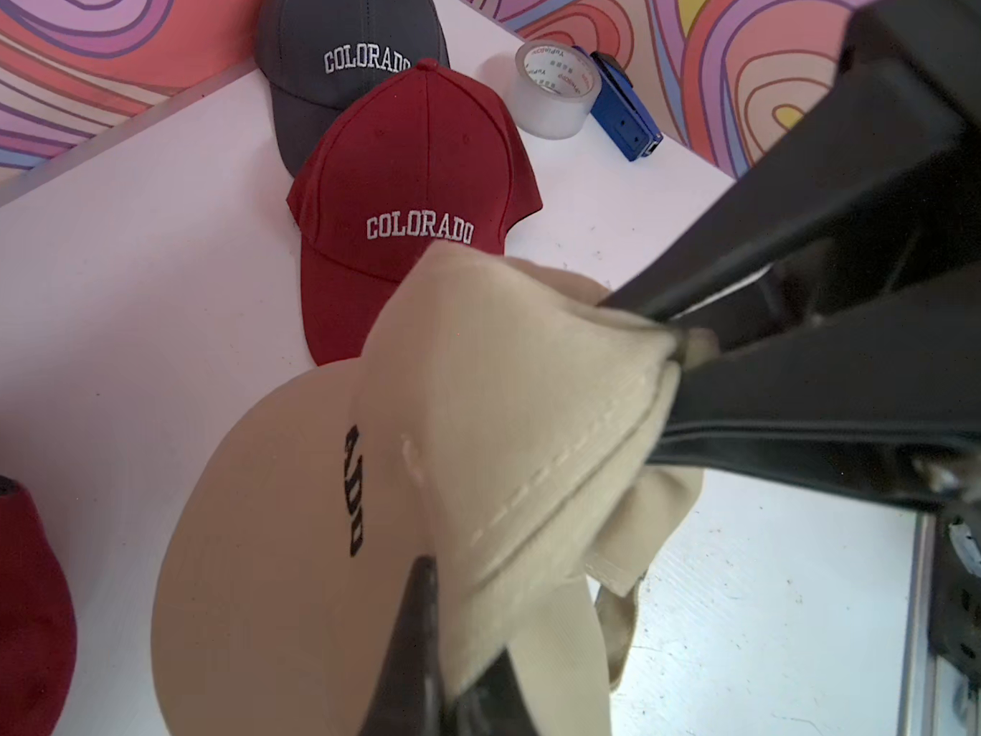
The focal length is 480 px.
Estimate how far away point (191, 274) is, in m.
0.37
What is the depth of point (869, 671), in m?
0.32
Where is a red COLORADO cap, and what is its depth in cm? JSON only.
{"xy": [415, 173], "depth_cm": 34.9}
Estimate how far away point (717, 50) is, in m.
0.56
